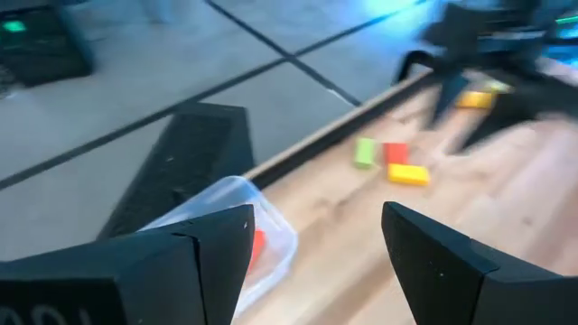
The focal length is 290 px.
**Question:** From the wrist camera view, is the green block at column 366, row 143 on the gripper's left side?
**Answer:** no

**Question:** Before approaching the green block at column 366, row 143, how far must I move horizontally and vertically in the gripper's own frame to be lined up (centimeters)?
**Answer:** right: 12.2, down: 8.8

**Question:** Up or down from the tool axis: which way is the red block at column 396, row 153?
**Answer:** down

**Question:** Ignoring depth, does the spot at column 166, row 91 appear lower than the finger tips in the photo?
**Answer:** no

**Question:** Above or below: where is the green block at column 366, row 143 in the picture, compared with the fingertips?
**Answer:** above

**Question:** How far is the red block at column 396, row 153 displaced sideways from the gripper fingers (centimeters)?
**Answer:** right: 17.1

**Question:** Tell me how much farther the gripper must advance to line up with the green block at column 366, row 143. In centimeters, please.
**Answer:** 41.2

